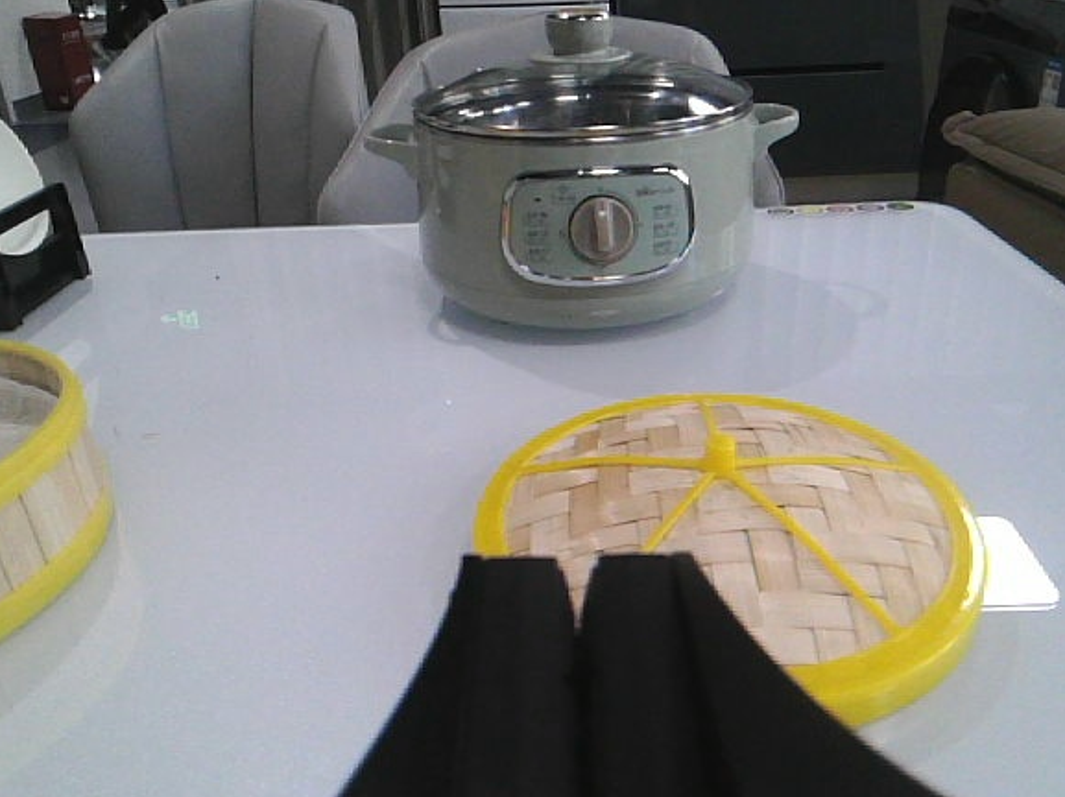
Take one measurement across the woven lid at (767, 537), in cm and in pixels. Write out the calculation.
Actual size ≈ 21.6 cm
Endpoints: (532, 440), (975, 623)
Size in the image = sqrt((975 - 532)^2 + (623 - 440)^2) = 479 px
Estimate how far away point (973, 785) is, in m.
0.30
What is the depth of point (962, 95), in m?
2.02
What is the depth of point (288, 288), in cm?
73.0
